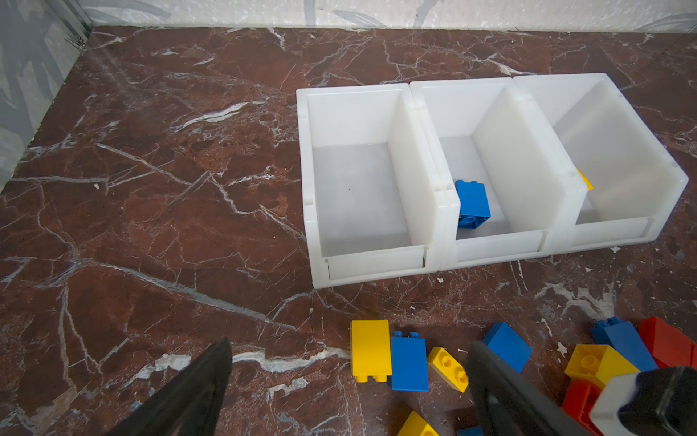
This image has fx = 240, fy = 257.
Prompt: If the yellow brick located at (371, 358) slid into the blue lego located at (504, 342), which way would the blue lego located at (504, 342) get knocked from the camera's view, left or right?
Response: Right.

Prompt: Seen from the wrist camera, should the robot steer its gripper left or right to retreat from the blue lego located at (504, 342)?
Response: Left.

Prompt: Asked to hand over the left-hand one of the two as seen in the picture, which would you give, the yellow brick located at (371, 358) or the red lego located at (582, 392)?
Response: The yellow brick.

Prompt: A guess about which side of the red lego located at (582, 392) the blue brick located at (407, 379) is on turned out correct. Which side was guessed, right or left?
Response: Left.

